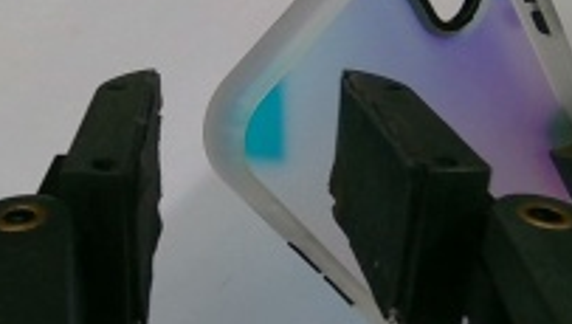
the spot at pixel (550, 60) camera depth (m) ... 0.15
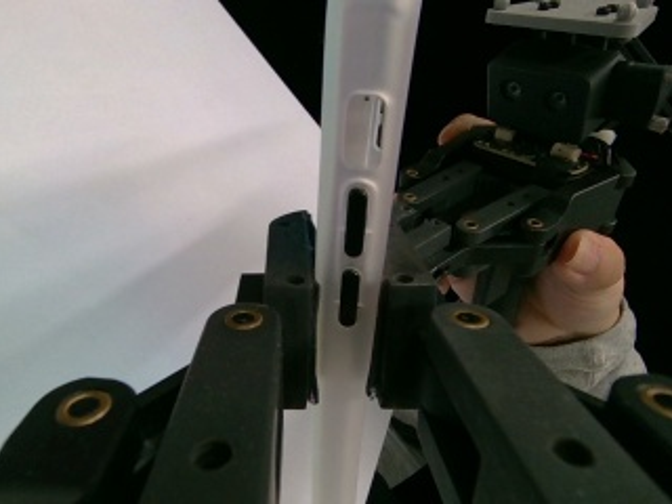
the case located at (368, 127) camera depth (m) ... 0.07
